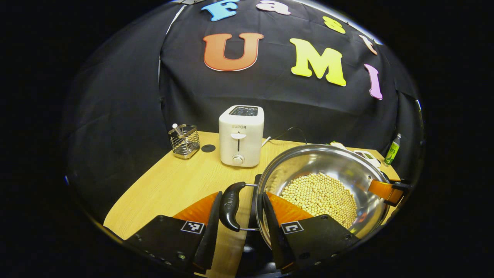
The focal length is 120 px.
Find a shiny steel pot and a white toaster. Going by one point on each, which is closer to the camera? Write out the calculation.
Shiny steel pot: at (306, 159), depth ~ 21.5 cm
White toaster: at (242, 118), depth ~ 29.0 cm
Depths: 21.5 < 29.0
Answer: shiny steel pot
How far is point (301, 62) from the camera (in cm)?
43.6
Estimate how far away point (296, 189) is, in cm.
18.4
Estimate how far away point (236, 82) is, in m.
0.492
